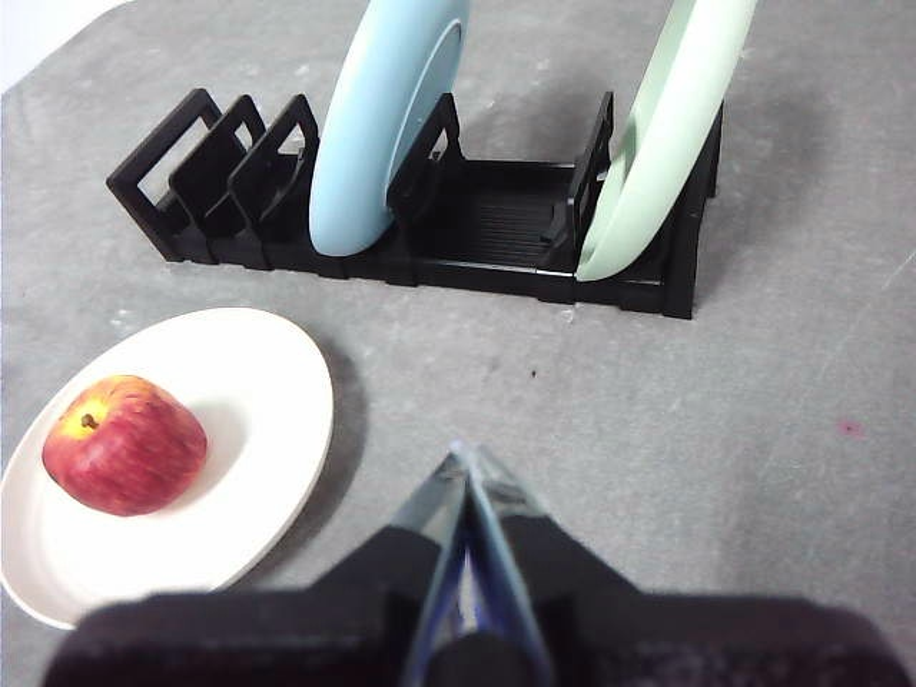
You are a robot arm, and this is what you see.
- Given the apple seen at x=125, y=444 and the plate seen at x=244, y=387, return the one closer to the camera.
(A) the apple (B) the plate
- (A)
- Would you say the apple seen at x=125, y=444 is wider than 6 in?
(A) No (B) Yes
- (A)
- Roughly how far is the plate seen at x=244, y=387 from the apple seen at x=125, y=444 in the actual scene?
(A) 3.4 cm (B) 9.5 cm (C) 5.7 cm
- (B)
